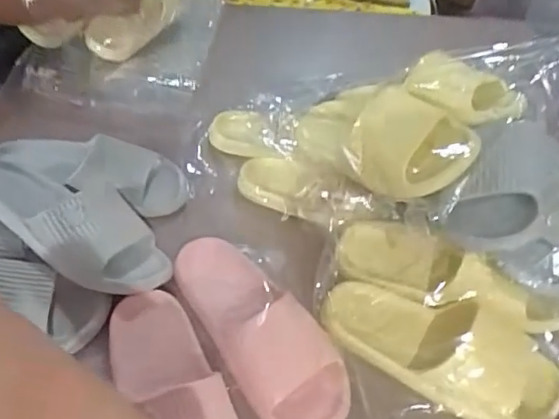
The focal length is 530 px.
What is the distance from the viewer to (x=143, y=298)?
0.57 m

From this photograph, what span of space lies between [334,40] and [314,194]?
0.50 meters

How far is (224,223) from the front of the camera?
2.216ft

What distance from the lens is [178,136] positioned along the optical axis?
78.2 centimetres

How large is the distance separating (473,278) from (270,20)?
68.0 cm

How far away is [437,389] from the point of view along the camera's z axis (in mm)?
516

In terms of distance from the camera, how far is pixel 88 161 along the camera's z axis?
0.69 meters

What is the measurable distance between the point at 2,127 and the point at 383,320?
72.1 cm

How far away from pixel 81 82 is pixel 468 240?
24.97 inches

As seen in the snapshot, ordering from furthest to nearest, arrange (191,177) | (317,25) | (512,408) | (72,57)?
(317,25), (72,57), (191,177), (512,408)

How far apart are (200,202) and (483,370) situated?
0.38 meters

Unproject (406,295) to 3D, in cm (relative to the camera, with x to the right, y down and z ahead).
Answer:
(14.0, 9.5, 58.6)

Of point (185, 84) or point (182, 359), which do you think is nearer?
point (182, 359)

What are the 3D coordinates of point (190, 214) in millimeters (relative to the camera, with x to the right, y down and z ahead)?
(-113, 7, 676)

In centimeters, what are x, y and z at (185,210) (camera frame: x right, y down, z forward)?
(-11.9, 0.1, 67.4)

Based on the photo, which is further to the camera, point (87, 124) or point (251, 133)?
point (87, 124)

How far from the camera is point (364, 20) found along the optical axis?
3.339ft

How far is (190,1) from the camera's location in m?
0.98

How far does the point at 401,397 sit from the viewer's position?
0.52 metres

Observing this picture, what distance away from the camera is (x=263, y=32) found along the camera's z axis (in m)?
1.05

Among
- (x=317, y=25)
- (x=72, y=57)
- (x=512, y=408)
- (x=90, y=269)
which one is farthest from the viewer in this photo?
(x=317, y=25)

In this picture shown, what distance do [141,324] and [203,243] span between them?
0.395 ft

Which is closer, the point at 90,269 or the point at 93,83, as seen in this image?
the point at 90,269
